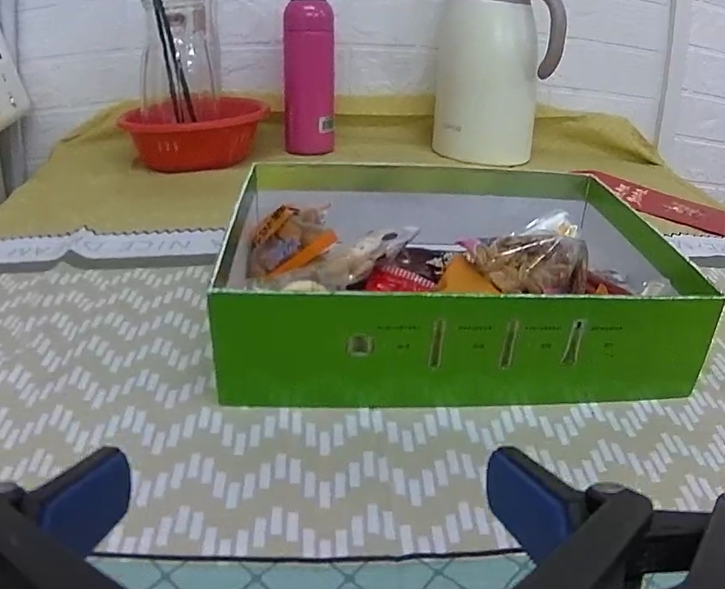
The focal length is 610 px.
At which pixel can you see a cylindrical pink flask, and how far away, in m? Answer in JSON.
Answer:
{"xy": [309, 75], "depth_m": 0.708}

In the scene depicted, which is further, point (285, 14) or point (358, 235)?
point (285, 14)

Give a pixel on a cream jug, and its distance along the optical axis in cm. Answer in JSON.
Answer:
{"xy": [487, 79], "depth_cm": 70.0}

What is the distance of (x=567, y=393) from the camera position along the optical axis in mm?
320

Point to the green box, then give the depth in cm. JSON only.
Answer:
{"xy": [462, 352], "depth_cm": 30.2}

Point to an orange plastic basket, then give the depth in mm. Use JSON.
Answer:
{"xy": [193, 132], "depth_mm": 633}

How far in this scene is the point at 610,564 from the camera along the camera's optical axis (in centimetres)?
7.3

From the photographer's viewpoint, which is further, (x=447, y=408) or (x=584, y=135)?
(x=584, y=135)

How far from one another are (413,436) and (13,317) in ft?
0.946

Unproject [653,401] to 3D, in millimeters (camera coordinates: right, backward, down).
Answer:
(172, -326, 62)

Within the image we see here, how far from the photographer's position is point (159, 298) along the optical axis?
0.412 m

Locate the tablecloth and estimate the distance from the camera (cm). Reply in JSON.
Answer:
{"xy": [66, 336], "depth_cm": 36.2}

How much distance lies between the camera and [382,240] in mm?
386

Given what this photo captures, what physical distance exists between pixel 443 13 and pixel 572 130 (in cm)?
26.1

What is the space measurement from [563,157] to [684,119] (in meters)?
0.263

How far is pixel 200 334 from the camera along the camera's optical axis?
37.4 centimetres

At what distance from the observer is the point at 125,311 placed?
1.294 feet

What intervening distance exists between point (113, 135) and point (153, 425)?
1.986 feet

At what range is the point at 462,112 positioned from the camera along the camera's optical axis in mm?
730

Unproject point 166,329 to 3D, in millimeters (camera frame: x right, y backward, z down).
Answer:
(-126, -377, 22)

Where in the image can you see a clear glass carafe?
(180, 46)

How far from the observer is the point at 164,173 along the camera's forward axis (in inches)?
26.46

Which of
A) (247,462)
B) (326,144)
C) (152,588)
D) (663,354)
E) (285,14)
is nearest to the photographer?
(152,588)
